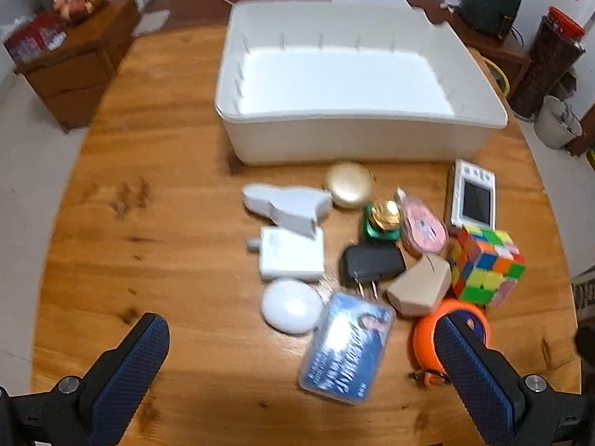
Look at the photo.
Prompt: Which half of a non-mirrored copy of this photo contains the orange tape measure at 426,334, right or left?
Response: right

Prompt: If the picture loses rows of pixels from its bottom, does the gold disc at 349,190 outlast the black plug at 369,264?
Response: yes

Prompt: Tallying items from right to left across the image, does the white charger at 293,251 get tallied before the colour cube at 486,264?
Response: no

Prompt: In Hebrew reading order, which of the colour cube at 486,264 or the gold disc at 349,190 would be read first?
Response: the colour cube

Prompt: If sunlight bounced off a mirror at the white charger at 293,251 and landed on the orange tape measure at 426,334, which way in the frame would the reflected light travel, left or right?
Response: right

